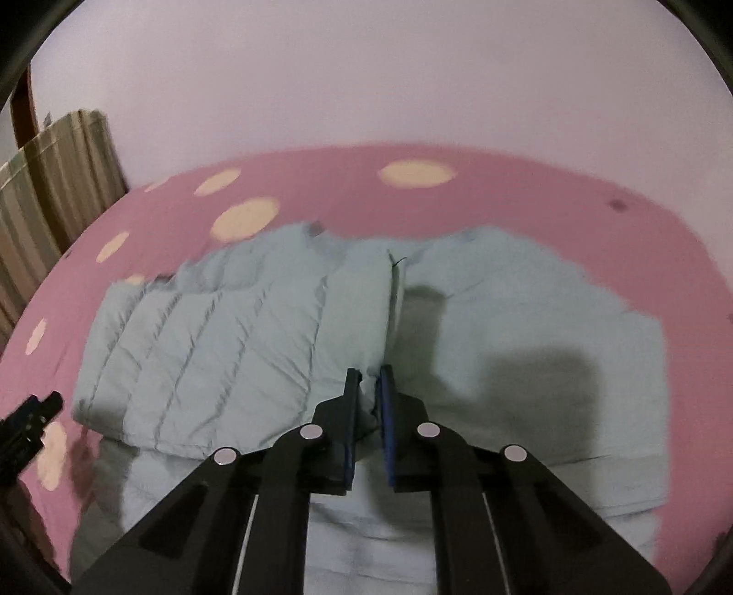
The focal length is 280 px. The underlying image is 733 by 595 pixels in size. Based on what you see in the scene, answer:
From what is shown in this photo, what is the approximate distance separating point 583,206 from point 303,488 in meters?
0.465

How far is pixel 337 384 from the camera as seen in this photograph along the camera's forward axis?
6.54 inches

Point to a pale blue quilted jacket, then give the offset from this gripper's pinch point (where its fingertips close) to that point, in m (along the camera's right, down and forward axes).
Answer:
[238,339], offset (-0.101, -0.012, 0.069)

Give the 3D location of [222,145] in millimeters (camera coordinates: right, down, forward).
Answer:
(-373, -409, 559)

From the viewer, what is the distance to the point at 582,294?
19.7 cm

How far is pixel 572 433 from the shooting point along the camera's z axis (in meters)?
0.134

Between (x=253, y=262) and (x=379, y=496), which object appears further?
(x=253, y=262)

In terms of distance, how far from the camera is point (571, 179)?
14.72 inches

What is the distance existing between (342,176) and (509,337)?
348 millimetres

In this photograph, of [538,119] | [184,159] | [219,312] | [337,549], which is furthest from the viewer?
[184,159]

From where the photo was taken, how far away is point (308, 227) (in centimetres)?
29.0

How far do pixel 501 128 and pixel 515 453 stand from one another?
566 millimetres

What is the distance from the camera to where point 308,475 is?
0.068m

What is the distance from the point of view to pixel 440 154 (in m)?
0.439

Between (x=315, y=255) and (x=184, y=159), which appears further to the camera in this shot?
(x=184, y=159)

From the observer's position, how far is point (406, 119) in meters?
0.462

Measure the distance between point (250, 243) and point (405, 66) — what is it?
432 millimetres

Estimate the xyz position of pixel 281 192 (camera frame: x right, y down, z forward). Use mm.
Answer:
(-138, -179, 401)
